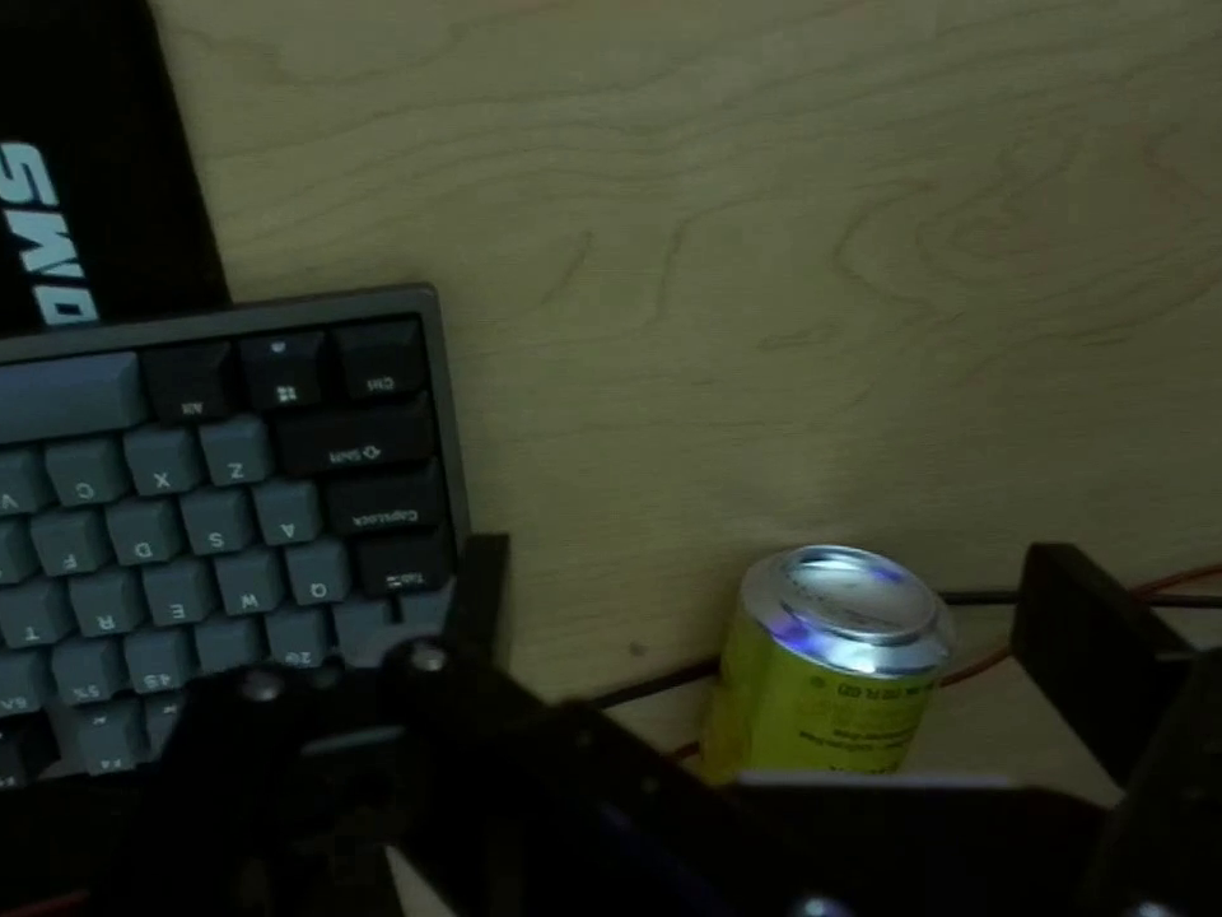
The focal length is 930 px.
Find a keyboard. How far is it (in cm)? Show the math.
Location: (116, 535)
Edges: (81, 329), (138, 766)
Apparent size = sqrt((138 - 81)**2 + (766 - 329)**2) = 441 px
Real size ~ 13.1 cm
Distance = focal length * real size / apparent size = 930 * 13.1 / 441 = 27.6 cm
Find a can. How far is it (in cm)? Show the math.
Location: (830, 688)
Edges: (722, 649), (928, 700)
Apparent size = sqrt((928 - 722)**2 + (700 - 649)**2) = 212 px
Real size ~ 6.3 cm
Distance = focal length * real size / apparent size = 930 * 6.3 / 212 = 27.6 cm
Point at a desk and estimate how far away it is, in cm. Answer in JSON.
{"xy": [754, 294], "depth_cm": 28.5}
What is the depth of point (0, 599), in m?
0.256
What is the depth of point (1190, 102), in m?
0.279
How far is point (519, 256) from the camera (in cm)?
27.1
